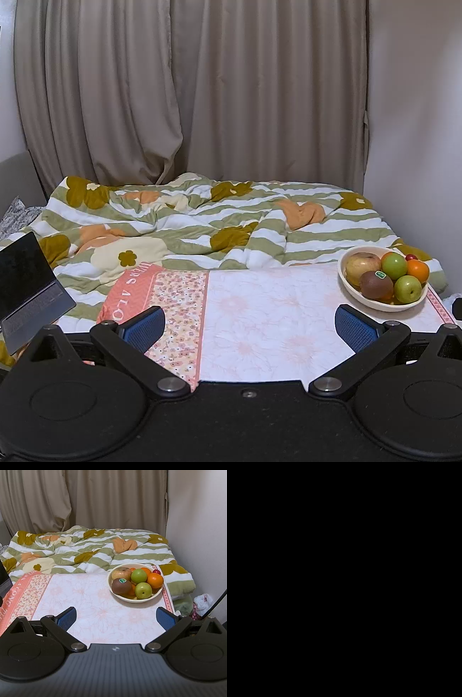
Q: I'm trying to figure out how much farther back the spot at column 337, row 134 is than the spot at column 193, row 38. Any idea in centimetres?
A: The spot at column 337, row 134 is 29.4 centimetres farther back.
Q: I'm trying to figure out how much farther back the spot at column 331, row 263 is than the spot at column 207, row 425. Any idea in centimetres?
A: The spot at column 331, row 263 is 50.5 centimetres farther back.
Q: I'm trying to figure out how much farther back the spot at column 355, row 71 is than the spot at column 222, row 351. Any idea in centimetres?
A: The spot at column 355, row 71 is 84.3 centimetres farther back.
Q: What's the distance from my viewpoint to the striped flower-print duvet at pixel column 214, row 220 in centimetres?
A: Its depth is about 110.6 centimetres.
Q: In this picture, how far from the camera is the spot at column 444, row 85 in centimetres?
A: 66.2 centimetres or so.
Q: What's the straight distance from the striped flower-print duvet at pixel column 214, row 220 over to the spot at column 222, row 351 in centimetres?
A: Looks like 77.0 centimetres.
